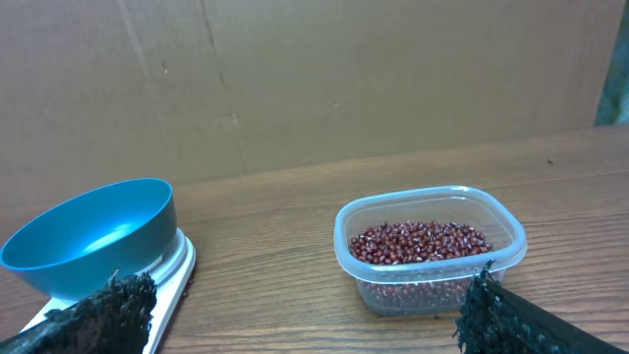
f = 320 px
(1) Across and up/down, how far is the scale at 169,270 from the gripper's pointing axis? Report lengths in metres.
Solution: left: 0.159, then down: 0.171
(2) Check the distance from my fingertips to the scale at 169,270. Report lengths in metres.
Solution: 0.309
